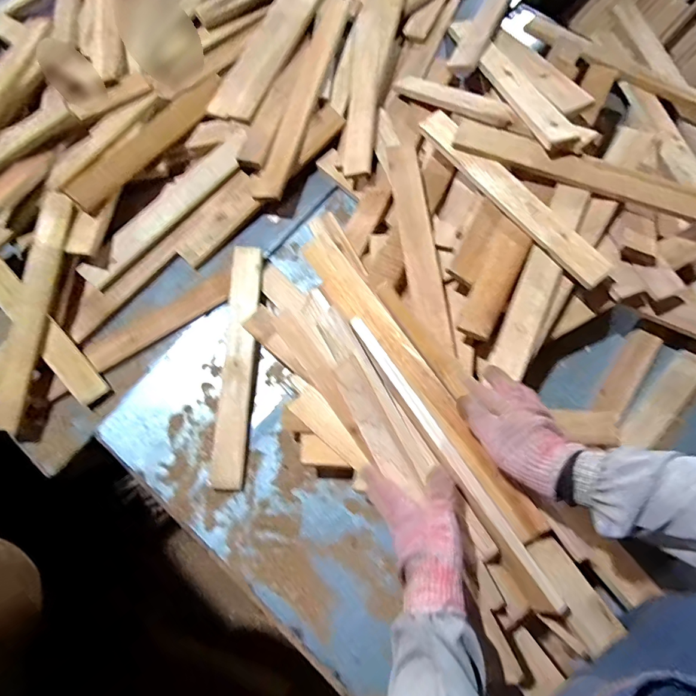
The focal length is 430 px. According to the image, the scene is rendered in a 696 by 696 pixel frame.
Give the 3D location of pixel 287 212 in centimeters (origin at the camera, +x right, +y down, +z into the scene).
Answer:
(-11.6, -25.9, 82.7)

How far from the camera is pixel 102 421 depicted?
713 mm

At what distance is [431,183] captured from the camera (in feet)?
2.48

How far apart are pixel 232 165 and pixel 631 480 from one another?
31.74 inches

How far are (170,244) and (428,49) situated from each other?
69.9cm

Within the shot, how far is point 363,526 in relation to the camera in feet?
2.20

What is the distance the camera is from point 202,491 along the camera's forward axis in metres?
0.69

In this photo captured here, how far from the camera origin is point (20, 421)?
0.70 metres

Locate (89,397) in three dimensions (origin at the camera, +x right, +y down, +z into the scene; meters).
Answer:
(-0.428, 0.082, 0.715)

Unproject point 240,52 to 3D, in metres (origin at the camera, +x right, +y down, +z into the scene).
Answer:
(-0.232, -0.635, 0.931)

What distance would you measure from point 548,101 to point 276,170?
0.48 m

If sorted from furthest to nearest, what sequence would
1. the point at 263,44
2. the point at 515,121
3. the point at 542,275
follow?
the point at 263,44 → the point at 515,121 → the point at 542,275

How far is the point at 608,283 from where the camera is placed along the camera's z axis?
667mm

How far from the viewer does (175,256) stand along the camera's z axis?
791 millimetres

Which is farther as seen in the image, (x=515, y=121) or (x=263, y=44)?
(x=263, y=44)

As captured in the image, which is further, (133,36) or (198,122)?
(133,36)

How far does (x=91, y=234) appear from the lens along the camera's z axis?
0.75m

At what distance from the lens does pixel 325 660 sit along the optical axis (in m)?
0.62

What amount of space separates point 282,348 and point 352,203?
34.1 cm

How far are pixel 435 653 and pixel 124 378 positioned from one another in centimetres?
62.5

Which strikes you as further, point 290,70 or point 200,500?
point 290,70

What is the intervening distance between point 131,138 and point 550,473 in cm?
88.0

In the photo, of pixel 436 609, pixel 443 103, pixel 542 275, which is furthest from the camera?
pixel 443 103
